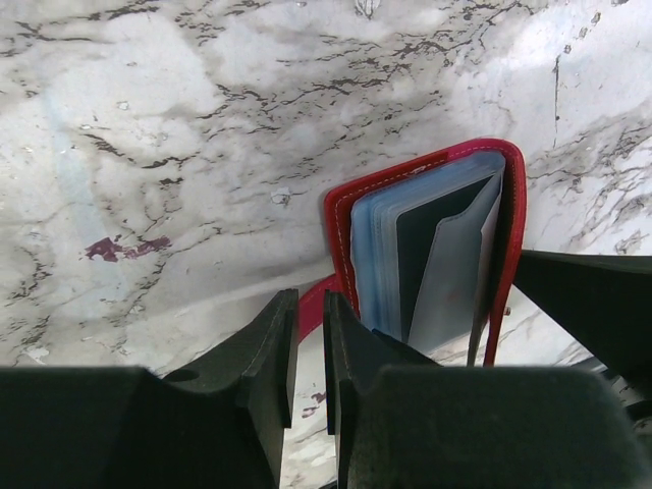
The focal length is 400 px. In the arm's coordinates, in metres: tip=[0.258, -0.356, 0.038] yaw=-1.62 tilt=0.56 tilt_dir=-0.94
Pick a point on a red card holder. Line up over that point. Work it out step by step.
Red card holder: at (340, 199)
Where the gripper would land: (290, 271)
Offset right in the picture ≈ 0.021 m
Offset up in the picture ≈ 0.029 m
Picture right, in the arm's axes = (cos(yaw), sin(yaw)) = (cos(-1.62), sin(-1.62)) = (-0.049, -0.999)
Picture up, in the arm's axes = (-sin(yaw), cos(yaw)) = (0.999, -0.049)
Move = offset right * picture right + offset up * picture up = 0.021 * (-0.049, -0.999) + 0.029 * (0.999, -0.049) = (0.028, -0.022) m
Goal = tip + move = (0.258, -0.356) + (0.028, -0.022) = (0.286, -0.378) m
Distance to move = sqrt(0.028^2 + (-0.022)^2) = 0.036 m
Already lined up (within 0.02 m)? 0.036 >= 0.02, so no
